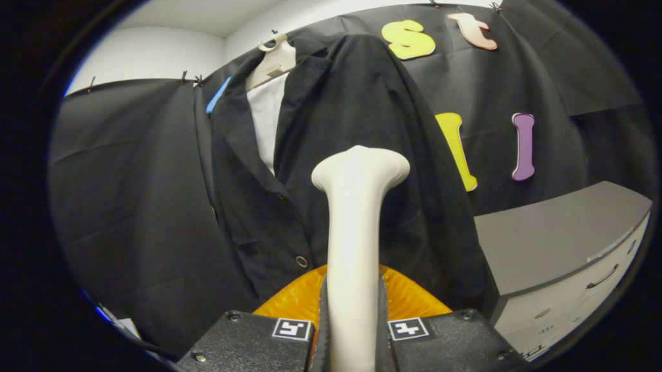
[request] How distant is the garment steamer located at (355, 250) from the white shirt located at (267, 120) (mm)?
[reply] Best guess: 291 mm.
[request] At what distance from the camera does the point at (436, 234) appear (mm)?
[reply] I'd say 252 mm.
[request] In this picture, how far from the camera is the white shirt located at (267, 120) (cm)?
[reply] 31.8 cm.
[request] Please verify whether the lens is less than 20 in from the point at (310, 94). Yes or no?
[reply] yes
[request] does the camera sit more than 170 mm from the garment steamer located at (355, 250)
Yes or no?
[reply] no
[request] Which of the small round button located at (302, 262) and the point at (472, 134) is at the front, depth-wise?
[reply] It looks like the small round button located at (302, 262) is nearer.
